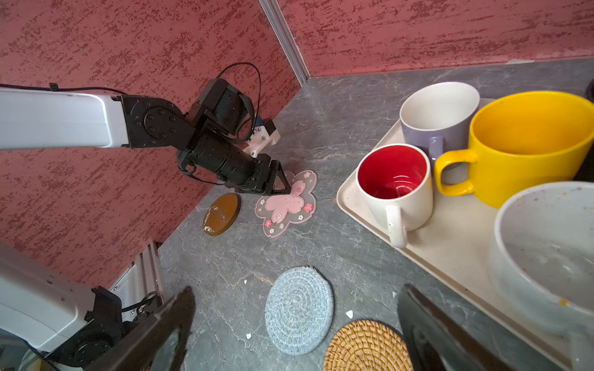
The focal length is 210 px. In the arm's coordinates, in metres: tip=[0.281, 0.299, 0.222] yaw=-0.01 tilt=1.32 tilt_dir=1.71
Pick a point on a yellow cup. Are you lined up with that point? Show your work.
Yellow cup: at (530, 144)
Where the gripper would land, going straight down: (388, 362)
Gap right in the picture: about 0.218 m
Gap up in the picture: about 0.158 m
Picture right, in the arm's axes = (cos(yaw), sin(yaw)) = (cos(-0.01), sin(-0.01)) = (1.000, -0.010)
Picture up, in the arm's axes = (-sin(yaw), cos(yaw)) = (0.010, 1.000)
Move = gap right * picture right + gap up * picture up = 0.218 * (1.000, -0.010) + 0.158 * (0.010, 1.000) = (0.220, 0.156) m
New position = tip + move = (0.281, 0.299) + (0.220, 0.156) = (0.501, 0.455) m
Distance to move = sqrt(0.220^2 + 0.156^2) = 0.270 m
Lined up (within 0.02 m)? 0.270 >= 0.02, so no
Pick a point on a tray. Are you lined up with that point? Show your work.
Tray: at (450, 257)
Where the gripper would land, going straight down: (388, 362)
Gap right in the picture: about 0.099 m
Gap up in the picture: about 0.082 m
Picture right, in the arm's axes = (cos(yaw), sin(yaw)) = (cos(-0.01), sin(-0.01)) = (1.000, -0.010)
Picture up, in the arm's axes = (-sin(yaw), cos(yaw)) = (0.010, 1.000)
Move = gap right * picture right + gap up * picture up = 0.099 * (1.000, -0.010) + 0.082 * (0.010, 1.000) = (0.100, 0.081) m
New position = tip + move = (0.281, 0.299) + (0.100, 0.081) = (0.381, 0.380) m
Distance to move = sqrt(0.100^2 + 0.081^2) = 0.129 m
Lined up (within 0.02 m)? 0.129 >= 0.02, so no
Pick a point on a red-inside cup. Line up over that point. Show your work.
Red-inside cup: at (395, 180)
Where the gripper would land, going straight down: (388, 362)
Gap right in the picture: about 0.080 m
Gap up in the picture: about 0.185 m
Picture right, in the arm's axes = (cos(yaw), sin(yaw)) = (cos(-0.01), sin(-0.01)) = (1.000, -0.010)
Picture up, in the arm's axes = (-sin(yaw), cos(yaw)) = (0.010, 1.000)
Move = gap right * picture right + gap up * picture up = 0.080 * (1.000, -0.010) + 0.185 * (0.010, 1.000) = (0.082, 0.184) m
New position = tip + move = (0.281, 0.299) + (0.082, 0.184) = (0.363, 0.483) m
Distance to move = sqrt(0.082^2 + 0.184^2) = 0.201 m
Lined up to begin with (within 0.02 m)? 0.201 >= 0.02, so no
